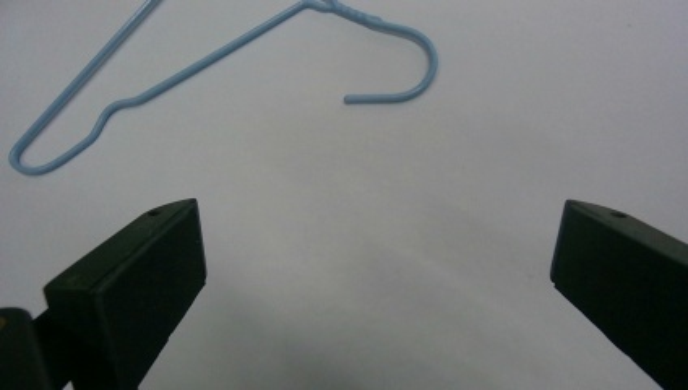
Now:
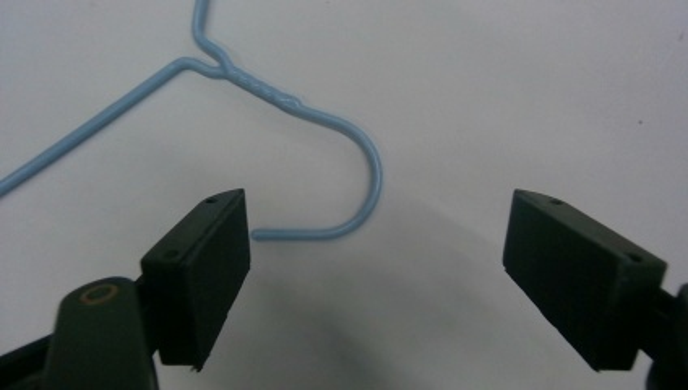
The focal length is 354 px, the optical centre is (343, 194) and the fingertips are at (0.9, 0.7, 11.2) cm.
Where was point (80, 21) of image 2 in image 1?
out of view
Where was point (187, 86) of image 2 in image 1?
[305, 18]
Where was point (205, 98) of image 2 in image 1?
[317, 23]
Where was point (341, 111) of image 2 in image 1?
[410, 25]
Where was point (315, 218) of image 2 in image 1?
[390, 88]
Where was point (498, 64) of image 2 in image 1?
out of view
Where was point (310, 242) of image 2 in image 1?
[386, 105]
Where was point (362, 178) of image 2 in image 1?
[424, 63]
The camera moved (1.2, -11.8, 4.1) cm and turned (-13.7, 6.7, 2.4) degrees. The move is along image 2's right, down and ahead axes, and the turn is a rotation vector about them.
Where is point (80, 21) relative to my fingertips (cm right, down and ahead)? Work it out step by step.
Match in image 1: out of view, so can't triangulate
Depth ≈ 15.3 cm
Right of the camera = (x - centre x) × depth / focal length = (80 - 343) × 15.3 / 354 = -11.4 cm
Down from the camera = (y - centre y) × depth / focal length = (21 - 194) × 15.3 / 354 = -7.5 cm
From the fingertips = (right, down, depth) - fingertips = (-11.4, -7.5, 15.3) - (0.9, 0.7, 11.2) = (-12.3, -8.2, 4.1) cm
Between the fingers? no
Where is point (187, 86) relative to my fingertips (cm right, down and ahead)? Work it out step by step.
Match in image 1: (305, 18)
Lens distortion: small
With the camera's turn undone = (305, 18) rotated by (13.7, -6.7, -2.4) degrees = (241, -107)
Parallax in y = -107 - 86 = -193 px
Pixels from centre = -107 - 194 = -301 px
Depth = (focal length × move down - pixels from centre × move ahead) / parallax = (354 × (-11.8) - (-301) × 4.1) / (-193) = (-4177.2 - (-1234.1)) / (-193) = -2943.1 / (-193) = 15.2 cm
Right of the camera = (x - centre x) × depth / focal length = (187 - 343) × 15.2 / 354 = -6.7 cm
Down from the camera = (y - centre y) × depth / focal length = (86 - 194) × 15.2 / 354 = -4.6 cm
From the fingertips = (right, down, depth) - fingertips = (-6.7, -4.6, 15.2) - (0.9, 0.7, 11.2) = (-7.6, -5.3, 4.0) cm
Between the fingers? no
